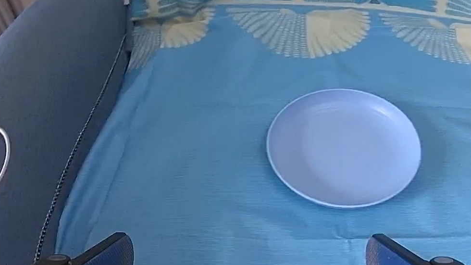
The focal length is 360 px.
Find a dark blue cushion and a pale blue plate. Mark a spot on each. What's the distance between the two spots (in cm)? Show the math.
Dark blue cushion: at (49, 79), depth ~ 41.4 cm
Pale blue plate: at (346, 148), depth ~ 45.7 cm
Offset in the image plane ~ 40.2 cm
Depth offset = 45.7 - 41.4 = 4.3 cm
Total distance = sqrt(offset in the image plane**2 + depth offset**2) = sqrt(40.2**2 + 4.3**2) = 40.4 cm
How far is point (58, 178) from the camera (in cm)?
40.8
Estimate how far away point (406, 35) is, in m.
0.595
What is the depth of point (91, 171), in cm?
45.3
